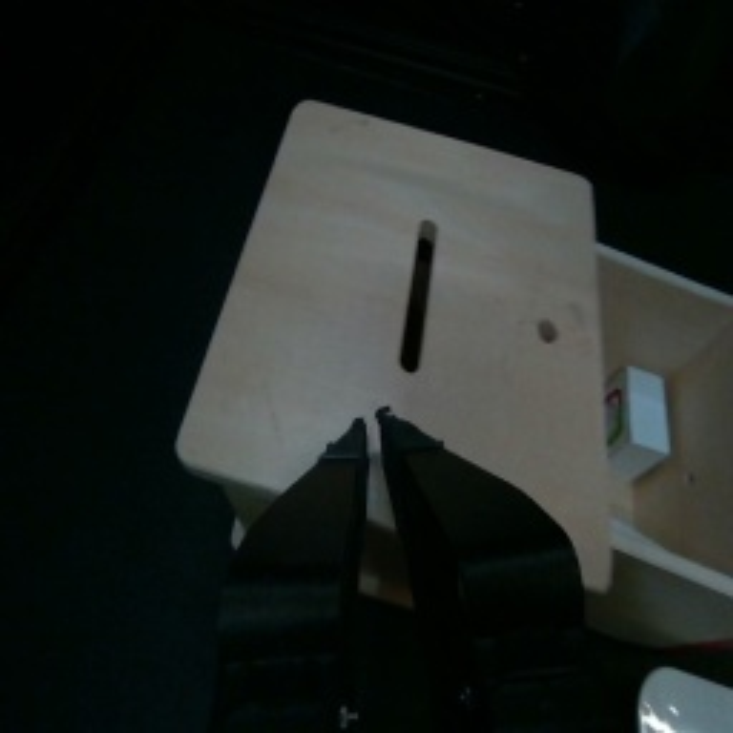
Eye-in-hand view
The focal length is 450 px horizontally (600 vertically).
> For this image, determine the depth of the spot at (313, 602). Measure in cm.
Approx. 7.0 centimeters.
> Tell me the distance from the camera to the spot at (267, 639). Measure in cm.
Approx. 6.9 centimeters.
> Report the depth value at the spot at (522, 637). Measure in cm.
Approx. 7.1 centimeters.
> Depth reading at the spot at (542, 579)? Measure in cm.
Approx. 7.2 centimeters.
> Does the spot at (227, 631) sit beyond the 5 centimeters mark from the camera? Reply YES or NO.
YES.
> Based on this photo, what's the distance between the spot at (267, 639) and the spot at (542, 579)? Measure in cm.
Approx. 4.4 centimeters.
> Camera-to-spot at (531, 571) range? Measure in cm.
Approx. 7.2 centimeters.
